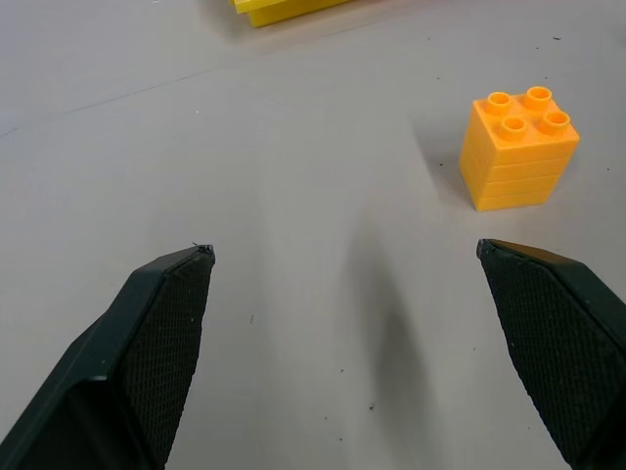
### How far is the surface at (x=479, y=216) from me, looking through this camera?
Roughly 154 mm.

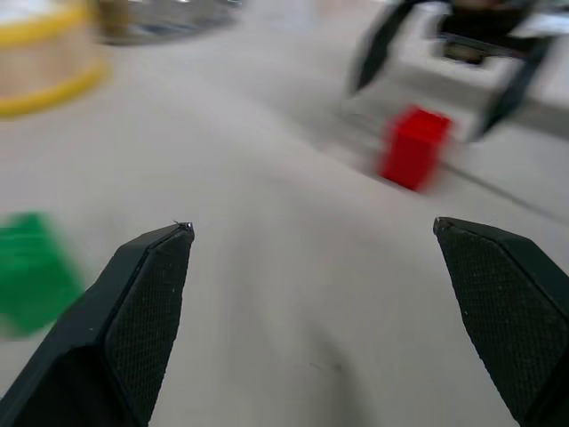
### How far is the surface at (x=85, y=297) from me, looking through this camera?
Roughly 63 mm.

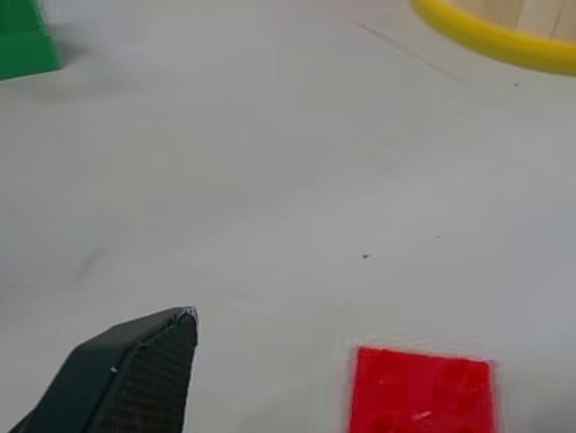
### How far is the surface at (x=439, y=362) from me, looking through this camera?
Roughly 125 mm.

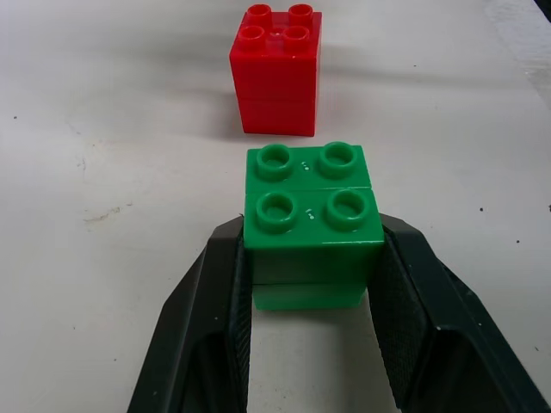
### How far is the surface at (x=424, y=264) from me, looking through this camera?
Roughly 68 mm.

